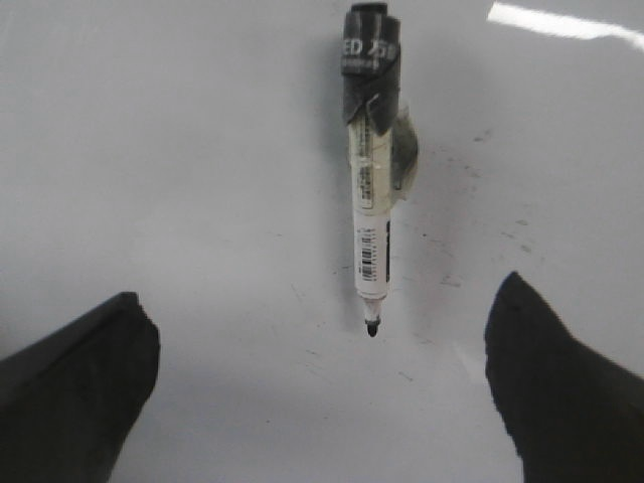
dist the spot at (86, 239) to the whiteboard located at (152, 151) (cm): 6.6
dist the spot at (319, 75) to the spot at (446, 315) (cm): 12.2
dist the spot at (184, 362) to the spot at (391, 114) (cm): 18.3
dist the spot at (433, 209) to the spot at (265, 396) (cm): 14.2
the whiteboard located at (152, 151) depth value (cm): 23.0
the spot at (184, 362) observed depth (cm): 27.5
